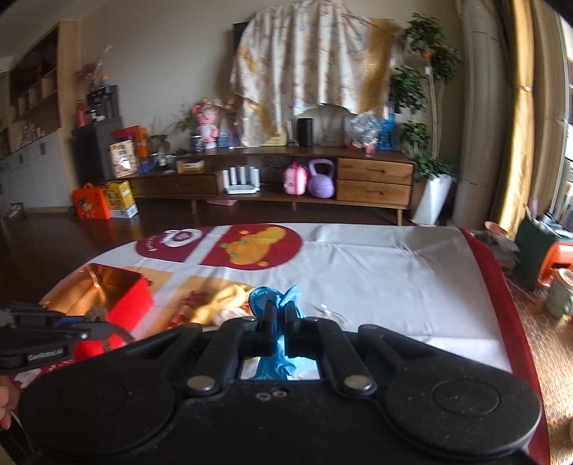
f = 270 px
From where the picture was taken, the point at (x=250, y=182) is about 2.01 m away.
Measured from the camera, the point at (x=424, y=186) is 1.57 m away.
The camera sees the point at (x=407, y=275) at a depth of 0.51 m.
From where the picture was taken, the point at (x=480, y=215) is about 1.45 m away.
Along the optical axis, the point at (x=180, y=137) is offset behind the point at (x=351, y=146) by 0.33 m.
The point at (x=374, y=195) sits 1.68 m from the camera.
